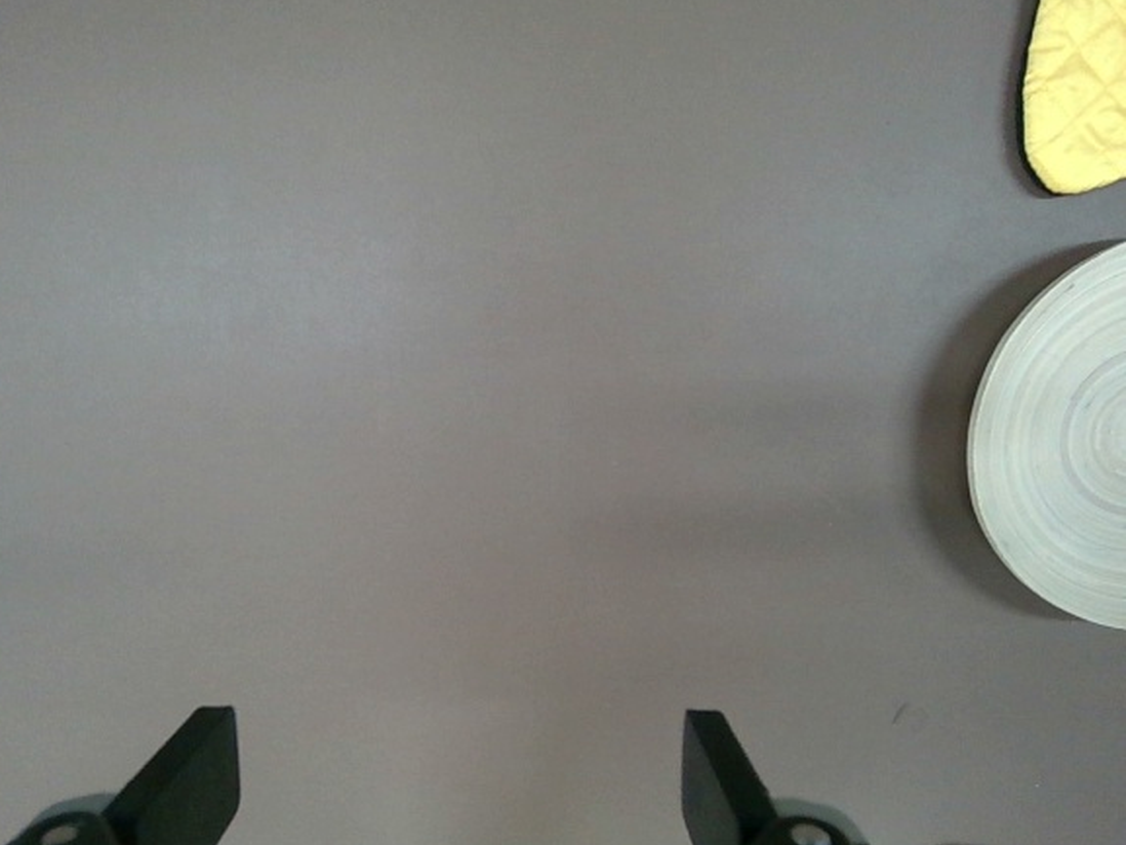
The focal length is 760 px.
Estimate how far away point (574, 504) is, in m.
0.605
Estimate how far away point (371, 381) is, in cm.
59.0
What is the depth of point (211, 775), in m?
0.139
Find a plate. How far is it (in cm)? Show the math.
Position in the image: (1045, 461)
Endpoints: (1046, 289), (1046, 598)
Size in pixels = 598 - 289 = 309 px
Actual size ~ 23.4 cm
Depth = focal length * actual size / size in pixels = 760 * 23.4 / 309 = 57.6 cm
